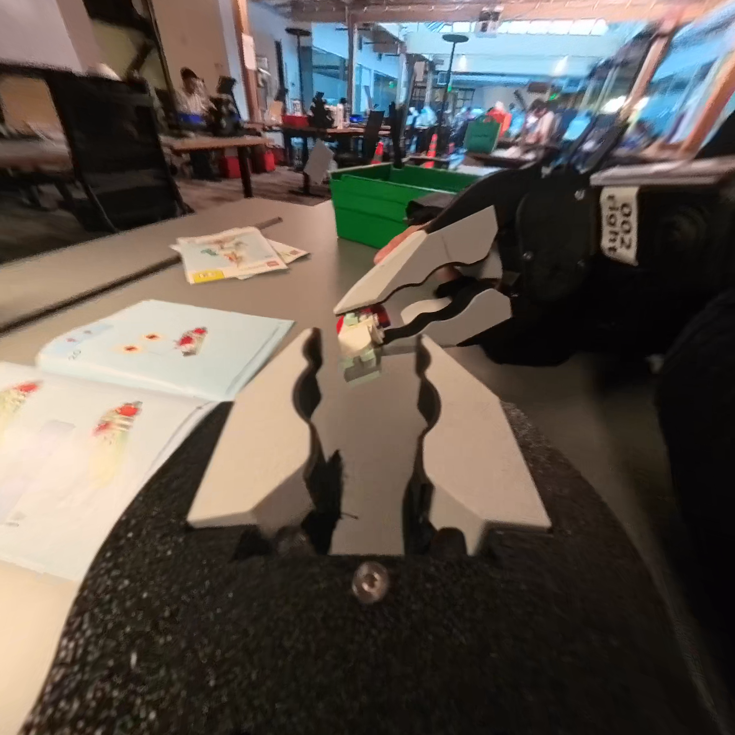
How far back from the lens is the point at 198,344? Give it in feet. 0.9 feet
So how far away from us is the point at 6,614 in this picture? Give it in feet. 0.4 feet
Which object has the greater depth, the point at 49,245 or the point at 418,347? the point at 49,245
Estimate the camera's range to the point at 261,184. Give it in feet. 15.7 feet
Camera-wise, the point at 579,72 or the point at 286,200, which is closer? the point at 286,200
how far the point at 418,347 from the point at 579,72
Give it in feet. 23.7 feet
Calculate the distance from the point at 49,245 to the point at 286,200. Give it in feet. 8.2 feet
